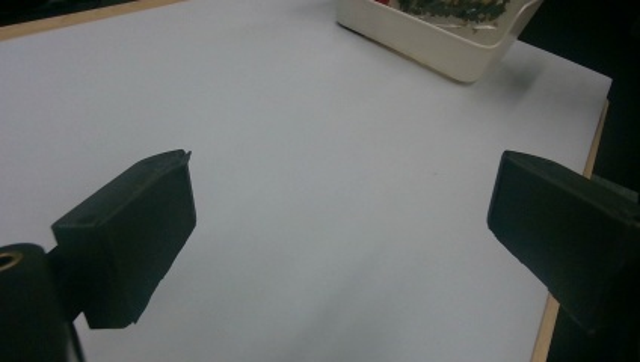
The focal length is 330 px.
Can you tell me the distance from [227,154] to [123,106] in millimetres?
106

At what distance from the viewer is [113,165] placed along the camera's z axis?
0.764 ft

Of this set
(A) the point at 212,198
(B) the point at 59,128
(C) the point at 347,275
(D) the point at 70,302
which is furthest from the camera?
(B) the point at 59,128

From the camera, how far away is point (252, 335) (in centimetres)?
17.2

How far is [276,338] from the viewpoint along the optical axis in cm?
17.3

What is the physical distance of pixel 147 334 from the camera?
165 mm

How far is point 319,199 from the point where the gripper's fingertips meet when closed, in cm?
13.4

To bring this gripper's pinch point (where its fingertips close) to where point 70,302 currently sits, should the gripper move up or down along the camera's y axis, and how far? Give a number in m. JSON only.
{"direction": "down", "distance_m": 0.027}

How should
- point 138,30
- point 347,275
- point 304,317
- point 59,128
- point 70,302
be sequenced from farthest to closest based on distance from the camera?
1. point 138,30
2. point 59,128
3. point 347,275
4. point 304,317
5. point 70,302

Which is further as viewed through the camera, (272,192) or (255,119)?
(255,119)

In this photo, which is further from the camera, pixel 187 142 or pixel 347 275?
pixel 187 142

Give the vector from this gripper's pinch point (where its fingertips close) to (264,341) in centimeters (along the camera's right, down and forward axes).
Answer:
(-3.3, 8.9, 6.3)

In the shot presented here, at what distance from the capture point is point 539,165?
7.9cm

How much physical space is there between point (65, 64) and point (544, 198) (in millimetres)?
389

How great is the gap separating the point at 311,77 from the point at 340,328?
0.260 meters

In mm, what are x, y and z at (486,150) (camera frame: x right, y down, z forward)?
(160, -30, 314)

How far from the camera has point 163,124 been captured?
10.59 inches

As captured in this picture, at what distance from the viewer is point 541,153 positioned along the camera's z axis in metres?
0.324

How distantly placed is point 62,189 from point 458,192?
288 millimetres

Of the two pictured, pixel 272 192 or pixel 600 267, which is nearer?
pixel 600 267

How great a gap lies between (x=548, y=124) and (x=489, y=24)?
0.172 metres

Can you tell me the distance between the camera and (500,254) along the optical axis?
0.234m

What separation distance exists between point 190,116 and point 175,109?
16mm

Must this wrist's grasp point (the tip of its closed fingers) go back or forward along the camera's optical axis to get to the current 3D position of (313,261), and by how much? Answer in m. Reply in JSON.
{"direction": "forward", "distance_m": 0.099}

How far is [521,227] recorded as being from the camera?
80 millimetres

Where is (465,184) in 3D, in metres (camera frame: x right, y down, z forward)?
(0.123, 0.003, 0.276)

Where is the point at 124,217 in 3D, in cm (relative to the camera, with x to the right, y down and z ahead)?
(-3.8, 0.7, 6.3)
